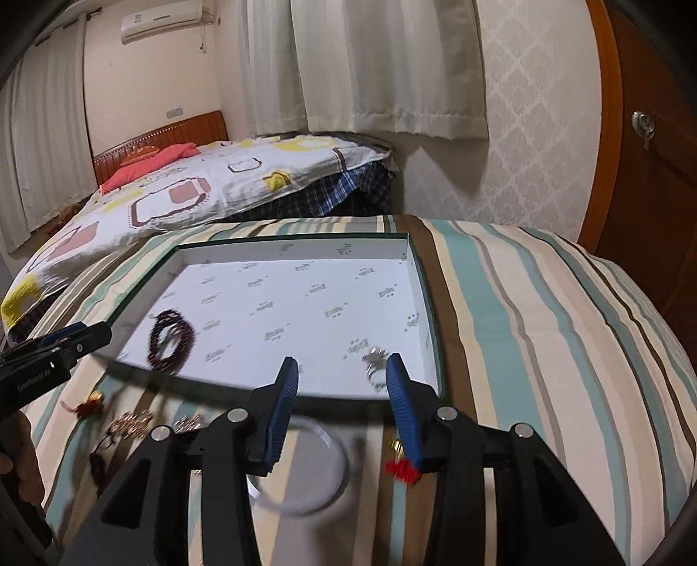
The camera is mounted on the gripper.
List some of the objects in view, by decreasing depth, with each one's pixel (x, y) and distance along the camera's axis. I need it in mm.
red pillow: [143, 168]; 1475 mm
bed: [285, 176]; 741 mm
silver ring: [376, 358]; 210 mm
white bangle bracelet: [339, 459]; 148 mm
red tassel pendant: [401, 468]; 137 mm

